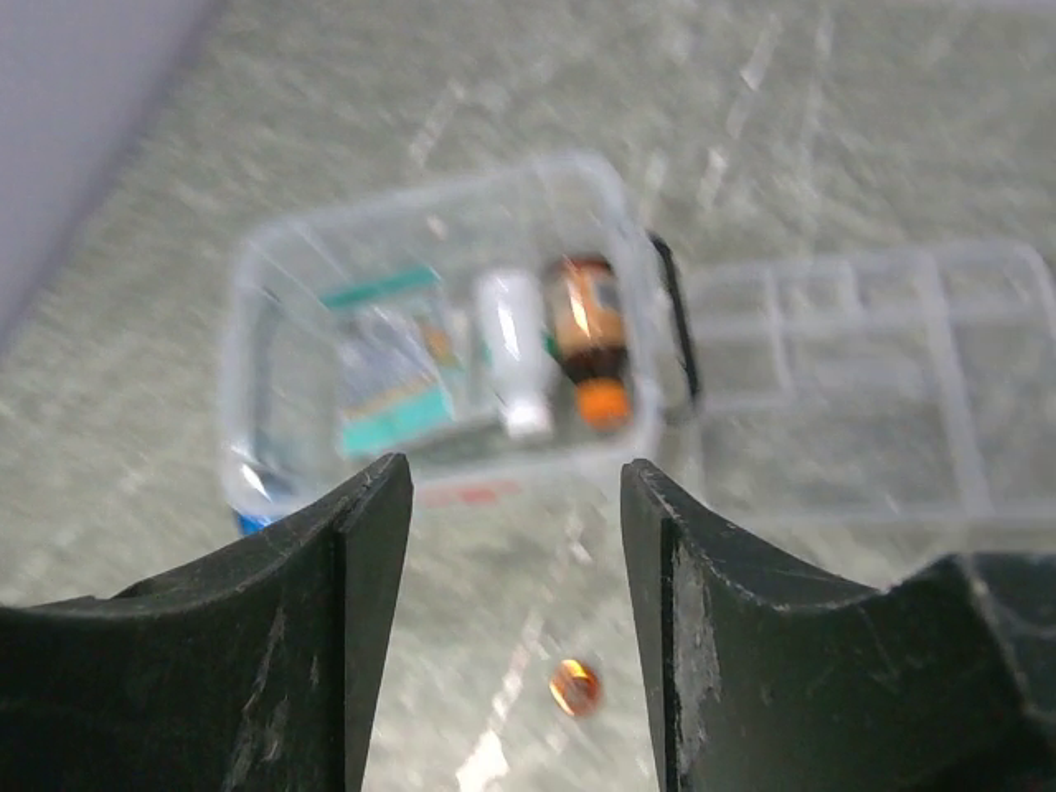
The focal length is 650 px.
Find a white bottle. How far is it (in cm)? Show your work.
Pixel: (512, 306)
Opposite edges: (503, 269), (534, 436)
Apparent size = √((534 - 503)² + (436 - 269)²) = 170 px
True size ≈ 10.8 cm
Distance from the camera = focal length · true size / apparent size = 650 · 10.8 / 170 = 41.3 cm
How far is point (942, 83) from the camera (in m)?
0.434
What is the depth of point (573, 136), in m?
0.484
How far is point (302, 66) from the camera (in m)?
0.569
